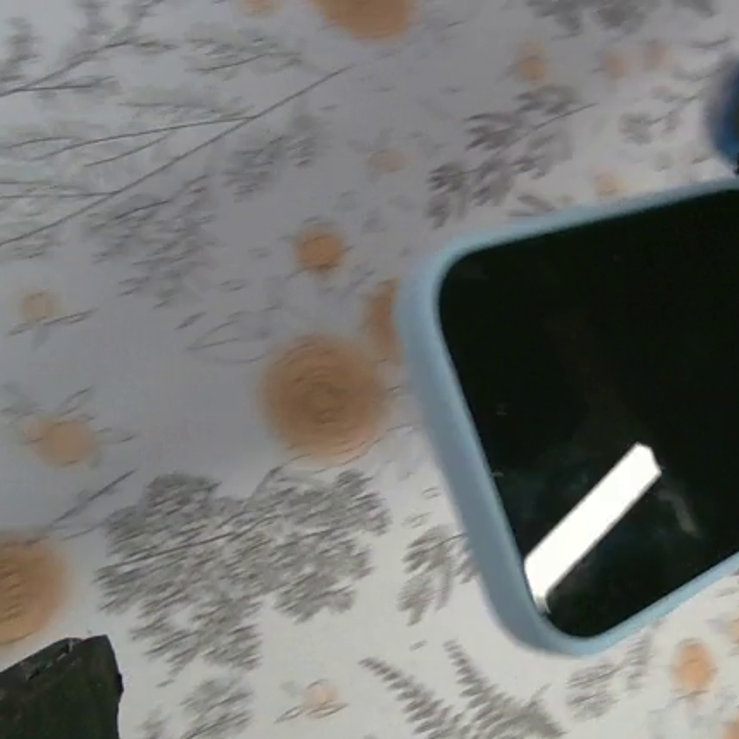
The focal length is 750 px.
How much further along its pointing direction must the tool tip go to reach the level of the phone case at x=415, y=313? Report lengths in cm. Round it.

Approximately 4 cm.

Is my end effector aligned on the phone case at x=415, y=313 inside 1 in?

No

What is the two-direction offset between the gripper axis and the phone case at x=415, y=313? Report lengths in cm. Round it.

Left by 1 cm; up by 4 cm.

